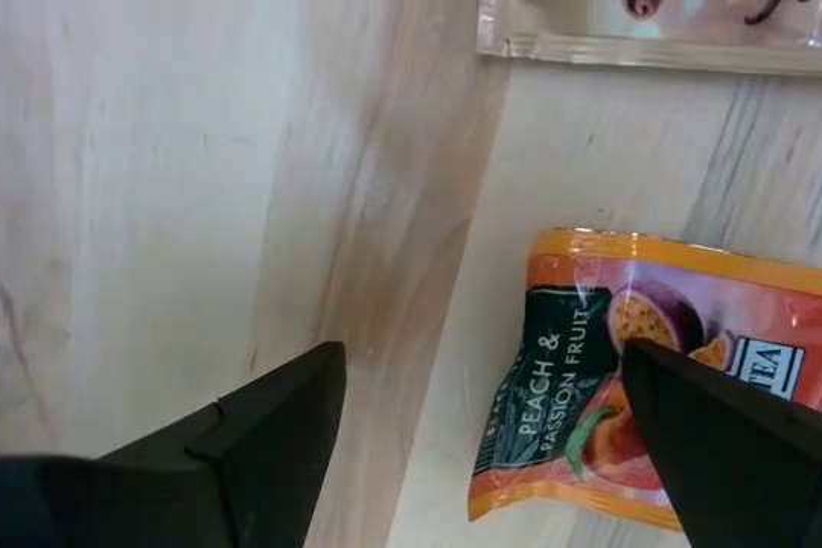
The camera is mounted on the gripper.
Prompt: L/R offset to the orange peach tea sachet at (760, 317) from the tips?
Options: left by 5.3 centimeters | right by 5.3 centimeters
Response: right by 5.3 centimeters

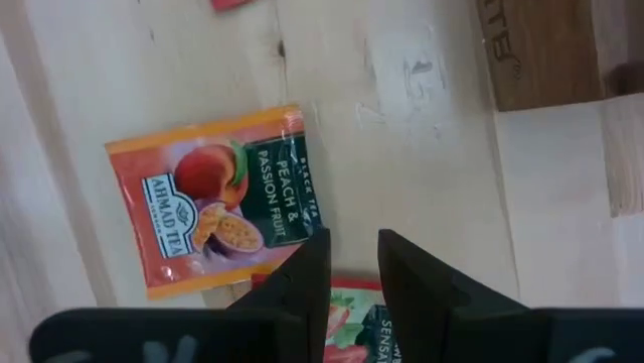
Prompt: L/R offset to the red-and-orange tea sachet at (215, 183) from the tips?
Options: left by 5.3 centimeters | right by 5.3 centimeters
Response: left by 5.3 centimeters

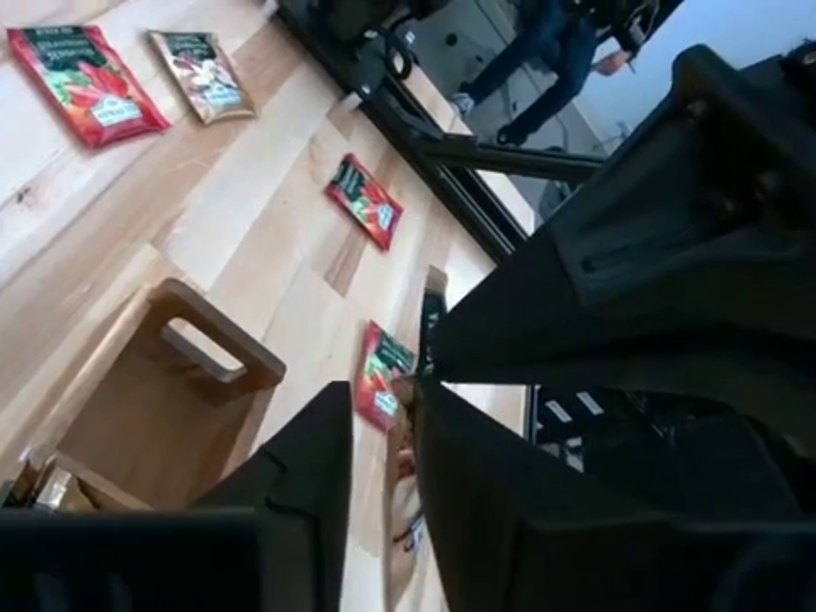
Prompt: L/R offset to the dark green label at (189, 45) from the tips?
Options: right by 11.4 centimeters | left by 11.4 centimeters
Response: left by 11.4 centimeters

